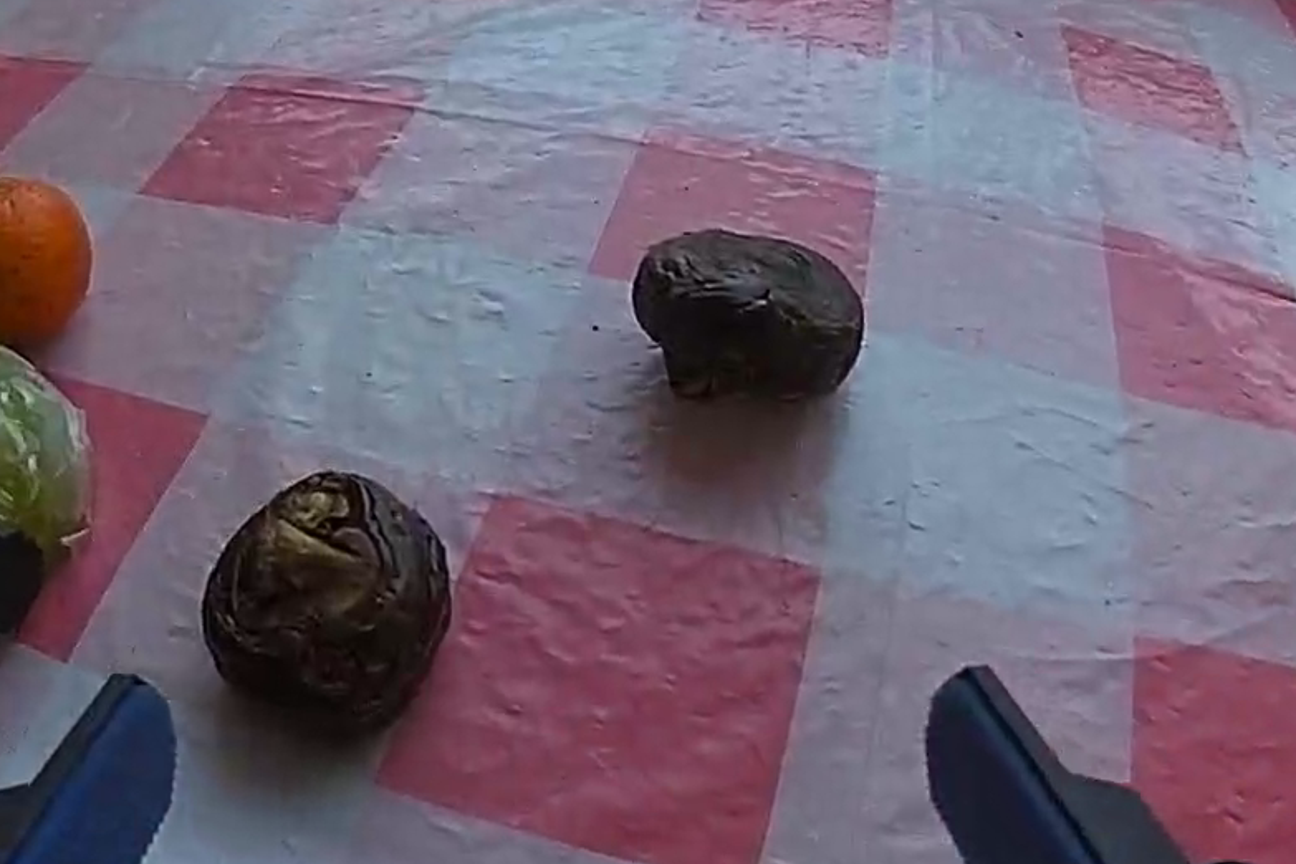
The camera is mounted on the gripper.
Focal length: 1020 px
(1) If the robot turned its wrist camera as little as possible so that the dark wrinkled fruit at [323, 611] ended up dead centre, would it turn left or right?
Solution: Left
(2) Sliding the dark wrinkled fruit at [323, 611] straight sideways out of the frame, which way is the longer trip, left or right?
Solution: Right
